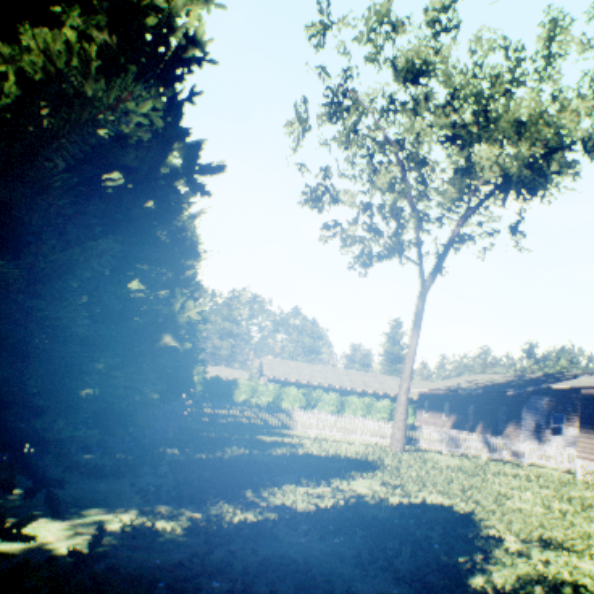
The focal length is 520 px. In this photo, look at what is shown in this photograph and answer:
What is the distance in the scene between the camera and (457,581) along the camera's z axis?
6.52 m

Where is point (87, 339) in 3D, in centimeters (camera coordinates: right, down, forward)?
(-346, 75, 884)

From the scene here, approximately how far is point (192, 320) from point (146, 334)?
30605 mm

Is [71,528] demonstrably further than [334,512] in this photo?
No

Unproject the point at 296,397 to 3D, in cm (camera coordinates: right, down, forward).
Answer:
(3, 1047, 5233)

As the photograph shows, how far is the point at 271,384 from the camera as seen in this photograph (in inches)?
2070

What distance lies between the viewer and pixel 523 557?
8.23m

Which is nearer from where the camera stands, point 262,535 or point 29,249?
point 29,249

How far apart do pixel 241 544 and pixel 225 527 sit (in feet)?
2.83

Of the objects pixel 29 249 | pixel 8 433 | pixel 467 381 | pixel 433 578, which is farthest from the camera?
pixel 467 381

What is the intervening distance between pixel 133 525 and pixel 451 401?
40576mm

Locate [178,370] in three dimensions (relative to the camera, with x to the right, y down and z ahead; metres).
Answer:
(-5.31, 3.42, 23.65)

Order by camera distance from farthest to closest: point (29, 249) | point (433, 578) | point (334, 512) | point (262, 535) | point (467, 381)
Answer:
point (467, 381), point (334, 512), point (262, 535), point (433, 578), point (29, 249)

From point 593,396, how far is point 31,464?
1019 inches

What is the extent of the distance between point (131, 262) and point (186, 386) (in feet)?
71.2

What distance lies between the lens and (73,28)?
8283 mm

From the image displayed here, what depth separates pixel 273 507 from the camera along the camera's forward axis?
960 centimetres

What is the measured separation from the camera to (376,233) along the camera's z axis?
88.4 feet

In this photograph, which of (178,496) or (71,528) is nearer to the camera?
(71,528)

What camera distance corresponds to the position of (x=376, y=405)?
53.3 metres

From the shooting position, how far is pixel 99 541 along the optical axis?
8.23 feet

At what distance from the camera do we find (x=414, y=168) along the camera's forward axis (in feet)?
93.7

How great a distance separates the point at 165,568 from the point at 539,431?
106 ft
